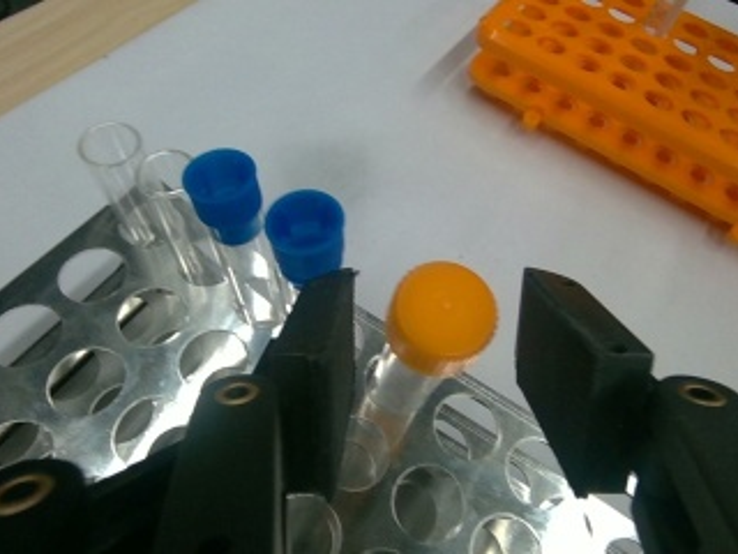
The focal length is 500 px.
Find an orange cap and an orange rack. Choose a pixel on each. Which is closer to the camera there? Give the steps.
Orange cap: pixel (441, 319), depth ≈ 9.2 cm
Orange rack: pixel (736, 130), depth ≈ 27.1 cm
Compare the depths: 9.2 < 27.1
Closer to the camera: orange cap
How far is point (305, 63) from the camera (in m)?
0.321
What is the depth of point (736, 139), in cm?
27.3
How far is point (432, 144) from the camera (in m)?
0.300
